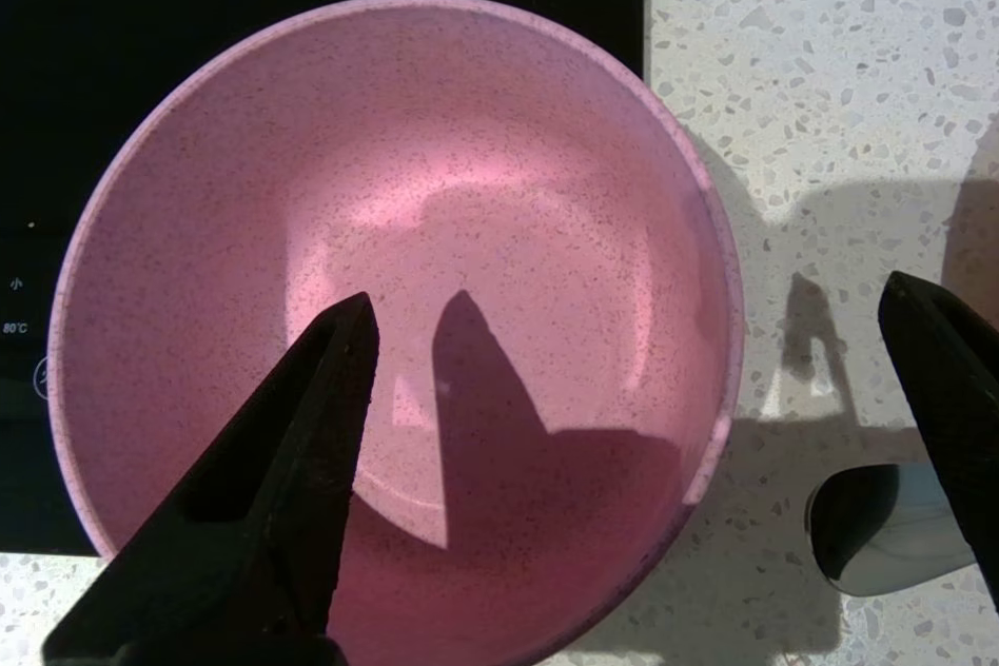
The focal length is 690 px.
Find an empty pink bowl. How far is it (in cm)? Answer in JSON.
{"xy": [480, 169], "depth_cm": 15.6}
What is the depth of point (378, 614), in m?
0.134
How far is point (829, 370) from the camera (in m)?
0.152
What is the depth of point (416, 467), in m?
0.155
